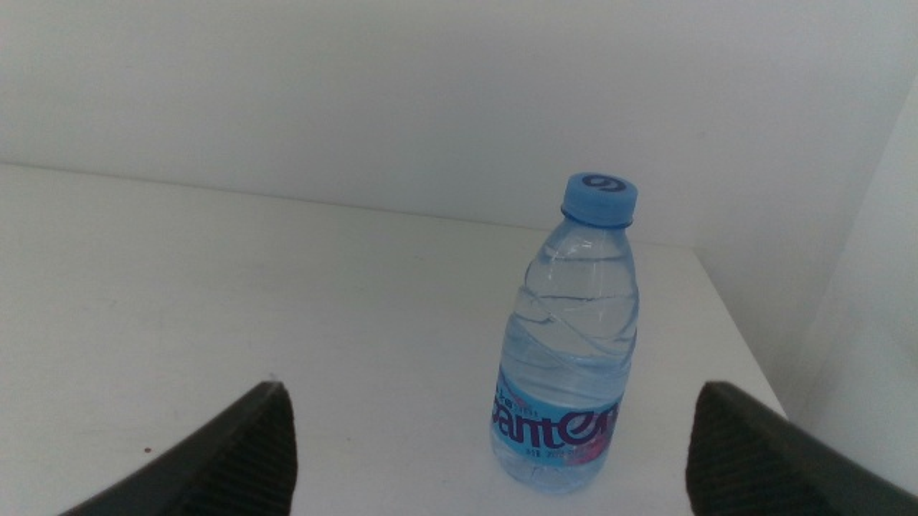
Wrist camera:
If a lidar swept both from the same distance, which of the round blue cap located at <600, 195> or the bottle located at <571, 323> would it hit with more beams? The bottle.
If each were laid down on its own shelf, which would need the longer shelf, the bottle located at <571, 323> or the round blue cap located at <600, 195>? The bottle.
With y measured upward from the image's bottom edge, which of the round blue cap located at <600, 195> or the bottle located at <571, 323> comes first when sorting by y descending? The round blue cap.
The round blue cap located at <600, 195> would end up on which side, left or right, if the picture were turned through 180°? Left.
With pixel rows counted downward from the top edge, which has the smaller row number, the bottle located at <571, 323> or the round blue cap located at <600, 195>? The round blue cap.
